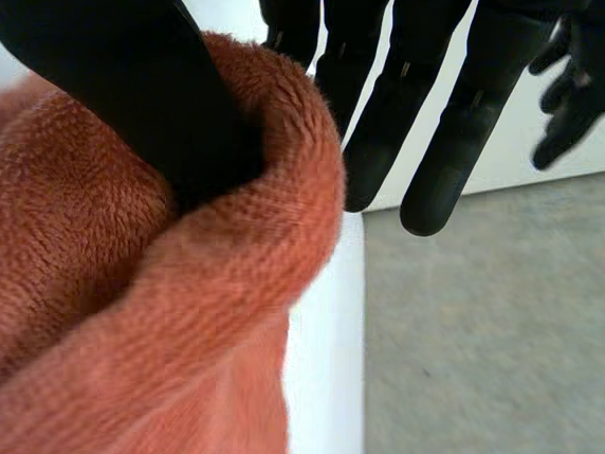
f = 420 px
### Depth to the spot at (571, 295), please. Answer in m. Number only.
0.642

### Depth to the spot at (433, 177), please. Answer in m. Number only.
0.147

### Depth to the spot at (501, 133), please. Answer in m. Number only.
0.759

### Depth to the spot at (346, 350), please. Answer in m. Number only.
0.587

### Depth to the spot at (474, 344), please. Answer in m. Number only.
0.644

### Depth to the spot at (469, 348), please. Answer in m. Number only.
0.643

